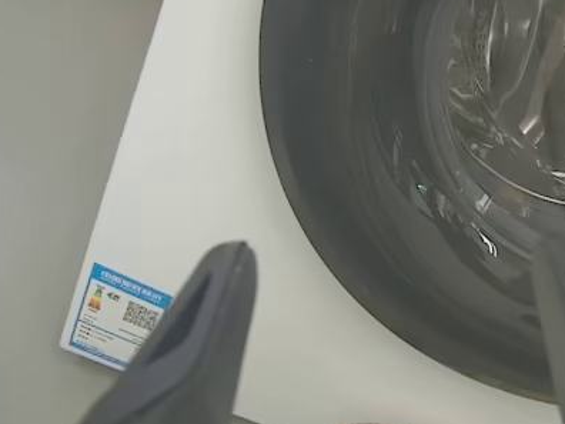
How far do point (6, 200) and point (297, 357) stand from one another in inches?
13.54

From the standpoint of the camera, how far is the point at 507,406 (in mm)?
559

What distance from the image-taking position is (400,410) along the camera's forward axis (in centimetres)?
58.4

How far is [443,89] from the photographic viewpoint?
0.429 m

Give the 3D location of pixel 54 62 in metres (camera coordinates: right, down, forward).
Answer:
(-0.275, -0.186, 0.918)

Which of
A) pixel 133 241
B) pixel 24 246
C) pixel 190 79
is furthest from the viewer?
pixel 24 246

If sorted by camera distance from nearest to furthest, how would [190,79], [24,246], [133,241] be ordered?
[190,79]
[133,241]
[24,246]

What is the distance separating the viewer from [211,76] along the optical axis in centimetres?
43.4

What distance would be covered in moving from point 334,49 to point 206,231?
179 millimetres

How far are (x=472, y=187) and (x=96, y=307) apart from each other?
0.298 metres

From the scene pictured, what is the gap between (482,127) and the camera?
457 mm

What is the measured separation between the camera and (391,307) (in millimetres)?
479

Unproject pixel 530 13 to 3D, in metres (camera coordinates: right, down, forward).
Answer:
(0.153, -0.122, 0.413)

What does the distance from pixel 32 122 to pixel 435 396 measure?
1.736ft

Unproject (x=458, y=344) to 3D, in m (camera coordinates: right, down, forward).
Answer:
(0.121, 0.092, 0.484)

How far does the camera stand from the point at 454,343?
0.484m

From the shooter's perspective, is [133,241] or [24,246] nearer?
[133,241]

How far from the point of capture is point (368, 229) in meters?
0.445

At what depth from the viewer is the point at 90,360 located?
0.642 m

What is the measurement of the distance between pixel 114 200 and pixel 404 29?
233 millimetres

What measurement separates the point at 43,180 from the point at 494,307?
0.496 metres
